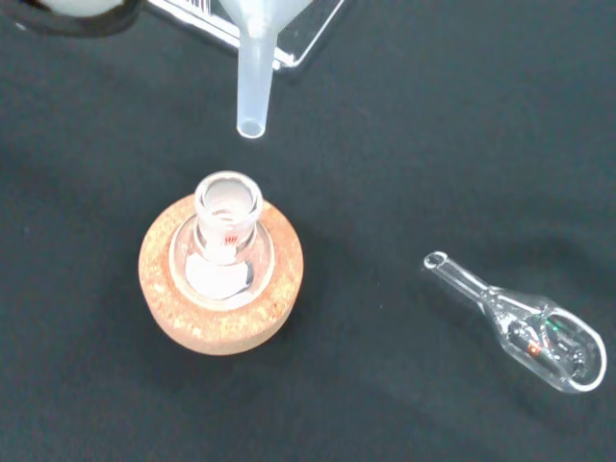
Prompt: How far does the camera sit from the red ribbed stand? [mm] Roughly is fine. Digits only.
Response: Not in frame

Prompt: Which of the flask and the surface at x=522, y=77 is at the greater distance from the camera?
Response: surface at x=522, y=77

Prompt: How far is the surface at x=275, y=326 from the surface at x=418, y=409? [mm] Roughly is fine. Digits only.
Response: 84

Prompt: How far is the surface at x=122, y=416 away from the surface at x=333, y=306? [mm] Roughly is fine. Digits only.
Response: 115

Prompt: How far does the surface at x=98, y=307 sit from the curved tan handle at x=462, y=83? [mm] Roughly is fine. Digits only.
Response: Not in this picture

